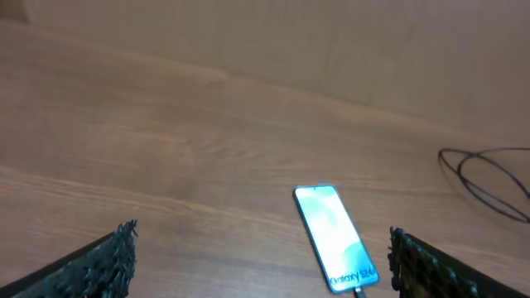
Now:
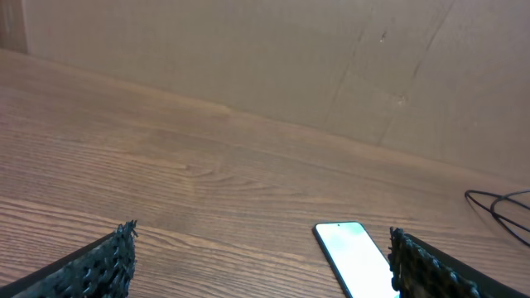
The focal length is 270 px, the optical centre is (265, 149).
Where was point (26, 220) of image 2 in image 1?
[69, 196]
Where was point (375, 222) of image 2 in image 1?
[347, 184]
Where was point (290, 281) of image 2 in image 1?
[270, 235]
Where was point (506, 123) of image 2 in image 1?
[492, 84]
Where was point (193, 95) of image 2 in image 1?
[190, 60]
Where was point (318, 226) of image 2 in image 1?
[297, 190]
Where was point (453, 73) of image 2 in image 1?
[444, 35]
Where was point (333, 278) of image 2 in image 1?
[304, 233]
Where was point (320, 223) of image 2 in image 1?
[298, 188]
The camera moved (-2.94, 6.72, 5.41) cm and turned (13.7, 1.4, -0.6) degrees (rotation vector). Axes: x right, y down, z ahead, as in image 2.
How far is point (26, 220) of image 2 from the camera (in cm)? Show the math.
Match in image 1: (69, 196)
Lens distortion: small
Without the rotation = (69, 196) rotated by (-13.7, -1.4, 0.6) degrees = (43, 266)
Shift in y = 266 - 220 = 46 px
Pixels from centre = 266 - 149 = 117 px
Depth = (focal length * move down - pixels from centre * move ahead) / shift = (270 * 6.72 - 117 * 5.41) / 46 = (1814.4 - 632.97) / 46 = 1181.43 / 46 = 25.7 cm
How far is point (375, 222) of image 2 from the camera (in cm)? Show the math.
Match in image 1: (347, 184)
Lens distortion: small
Without the rotation = (347, 184) rotated by (-13.7, -1.4, 0.6) degrees = (344, 253)
Shift in x = 344 - 375 = -31 px
Pixels from centre = 344 - 265 = 79 px
Depth = (focal length * move right - pixels from centre * move ahead) / shift = (270 * (-2.94) - 79 * 5.41) / (-31) = (-793.8 - 427.39) / (-31) = -1221.19 / (-31) = 39.4 cm
